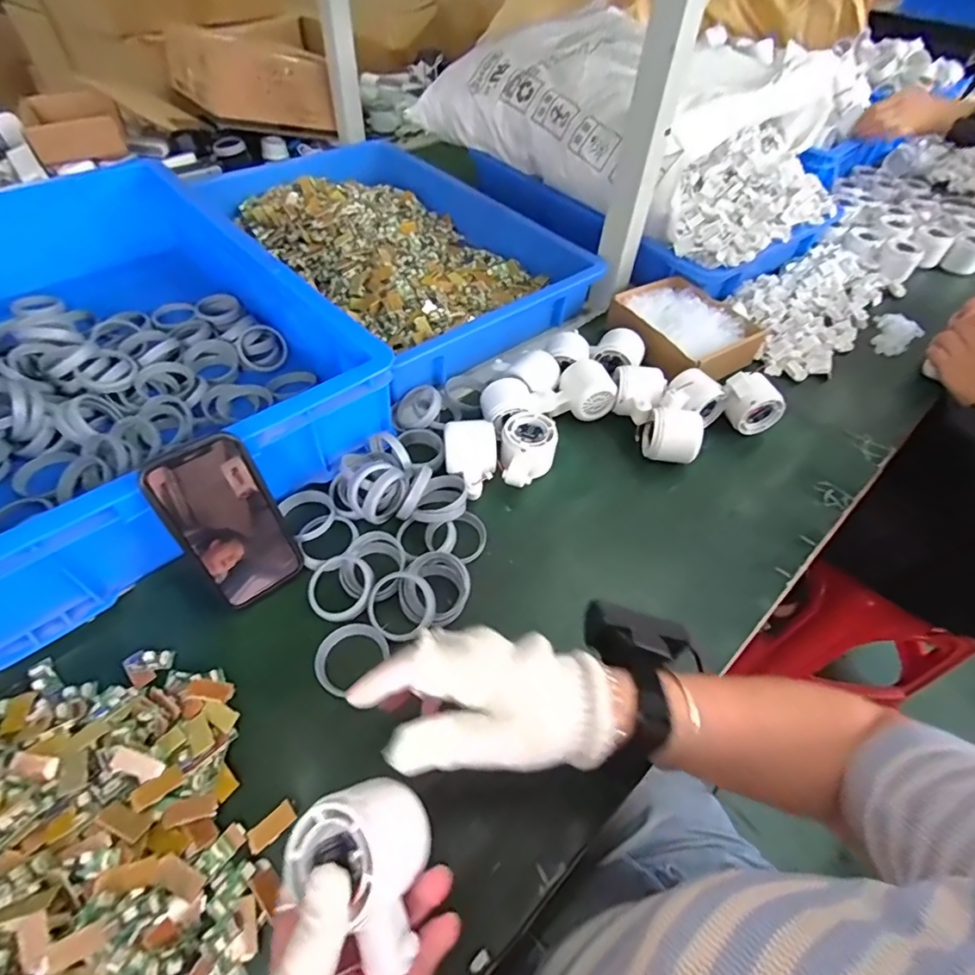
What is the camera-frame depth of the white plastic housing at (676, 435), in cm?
56.4
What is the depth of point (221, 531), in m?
0.420
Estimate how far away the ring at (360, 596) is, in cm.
45.3
